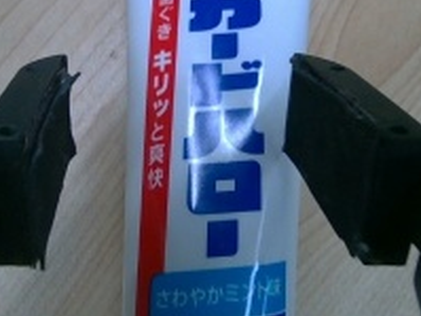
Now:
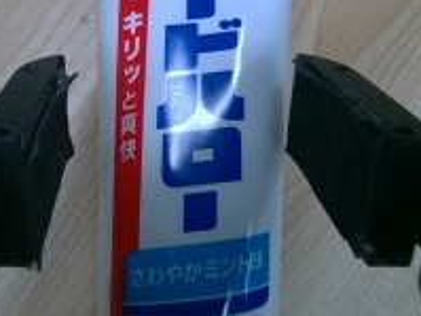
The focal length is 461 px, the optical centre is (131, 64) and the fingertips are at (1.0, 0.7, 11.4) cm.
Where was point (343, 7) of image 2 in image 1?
[354, 52]
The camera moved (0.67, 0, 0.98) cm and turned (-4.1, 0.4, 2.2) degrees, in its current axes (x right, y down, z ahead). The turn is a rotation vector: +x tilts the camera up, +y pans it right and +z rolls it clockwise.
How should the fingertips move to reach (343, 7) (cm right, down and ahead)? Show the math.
Match in image 1: (354, 52)
Lens distortion: small
Without the rotation = (354, 52) rotated by (4.1, -0.4, -2.2) degrees = (350, 10)
Shift in x = 350 - 343 = 7 px, too small to triangulate
Estimated depth ≈ 13.6 cm
Right of the camera = (x - centre x) * depth / focal length = (343 - 131) * 13.6 / 461 = 6.3 cm
Down from the camera = (y - centre y) * depth / focal length = (7 - 64) * 13.6 / 461 = -1.7 cm
Offset = (right, down, depth) - fingertips = (6.3, -1.7, 13.6) - (1.0, 0.7, 11.4) = (5.3, -2.4, 2.2) cm
Between the fingers? no
